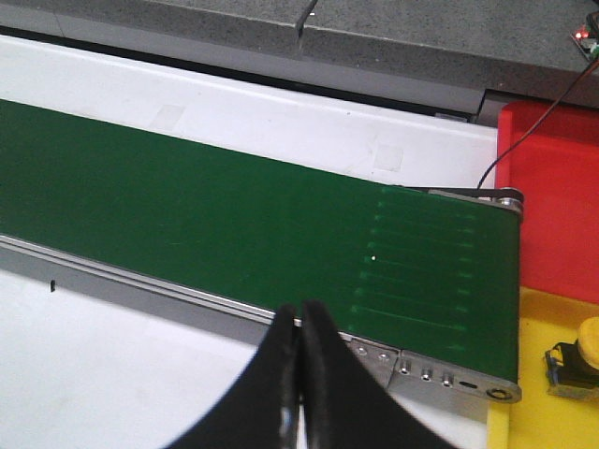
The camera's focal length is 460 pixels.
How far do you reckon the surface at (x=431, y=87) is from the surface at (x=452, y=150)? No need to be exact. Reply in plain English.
Somewhere around 3 inches.

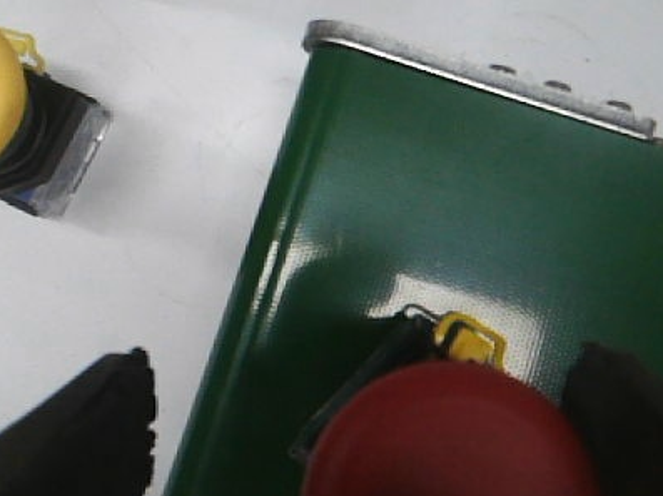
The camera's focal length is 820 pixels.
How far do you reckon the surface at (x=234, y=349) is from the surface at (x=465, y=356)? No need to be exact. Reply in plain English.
Somewhere around 2 inches.

